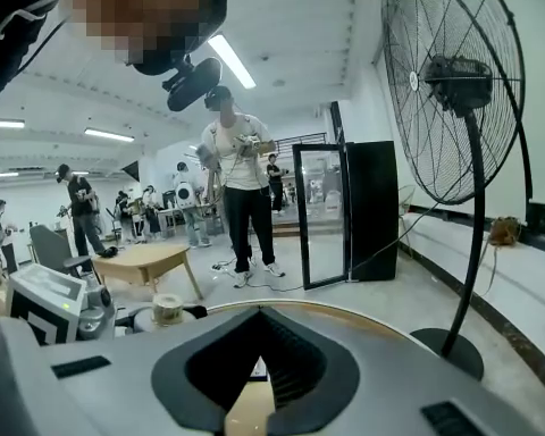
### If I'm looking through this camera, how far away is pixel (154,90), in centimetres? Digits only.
226.5

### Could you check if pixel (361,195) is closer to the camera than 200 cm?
yes

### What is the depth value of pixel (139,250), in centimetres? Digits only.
117.3

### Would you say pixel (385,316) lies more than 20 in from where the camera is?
yes

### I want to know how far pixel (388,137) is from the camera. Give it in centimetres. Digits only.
206.0

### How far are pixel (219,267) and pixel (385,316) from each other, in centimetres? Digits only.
168.9

